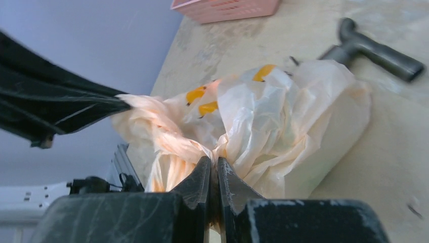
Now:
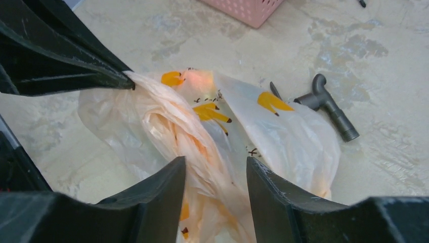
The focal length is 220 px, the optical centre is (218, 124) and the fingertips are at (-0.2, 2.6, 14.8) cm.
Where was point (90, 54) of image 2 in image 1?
[80, 91]
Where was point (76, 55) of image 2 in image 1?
[67, 94]
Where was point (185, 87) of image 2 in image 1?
[206, 95]
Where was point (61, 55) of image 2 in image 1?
[53, 97]
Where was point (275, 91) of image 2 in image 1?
[299, 63]
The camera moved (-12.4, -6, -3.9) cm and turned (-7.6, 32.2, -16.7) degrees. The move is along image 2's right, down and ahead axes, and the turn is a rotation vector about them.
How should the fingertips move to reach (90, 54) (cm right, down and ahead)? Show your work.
In image 1: (80, 91)
Lens distortion: small
Corrected for the turn = (80, 91) rotated by (7.6, -32.2, 16.7) degrees = (-213, -96)
Parallax in x = -213 − 90 = -303 px
Pixels from centre = -213 − 218 = -431 px
Depth = (focal length × move right − pixels from centre × move ahead) / parallax = (220 × (-12.4) − (-431) × (-3.9)) / (-303) = (-2728 − 1680.9) / (-303) = -4408.9 / (-303) = 14.6 cm
Right of the camera = (x − centre x) × depth / focal length = (90 − 218) × 14.6 / 220 = -8.5 cm
Down from the camera = (y − centre y) × depth / focal length = (54 − 124) × 14.6 / 220 = -4.6 cm
From the fingertips = (right, down, depth) − fingertips = (-8.5, -4.6, 14.6) − (-0.2, 2.6, 14.8) = (-8.3, -7.2, -0.2) cm
Between the fingers? no
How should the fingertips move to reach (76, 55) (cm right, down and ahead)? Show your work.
In image 1: (67, 94)
Lens distortion: small
Corrected for the turn = (67, 94) rotated by (7.6, -32.2, 16.7) degrees = (-267, -112)
Parallax in x = -267 − 76 = -343 px
Pixels from centre = -267 − 218 = -485 px
Depth = (focal length × move right − pixels from centre × move ahead) / parallax = (220 × (-12.4) − (-485) × (-3.9)) / (-343) = (-2728 − 1891.5) / (-343) = -4619.5 / (-343) = 13.5 cm
Right of the camera ≈ -8.9 cm
Down from the camera ≈ -4.3 cm
From the fingertips = (right, down, depth) − fingertips = (-8.9, -4.3, 13.5) − (-0.2, 2.6, 14.8) = (-8.7, -6.9, -1.3) cm
Between the fingers? no
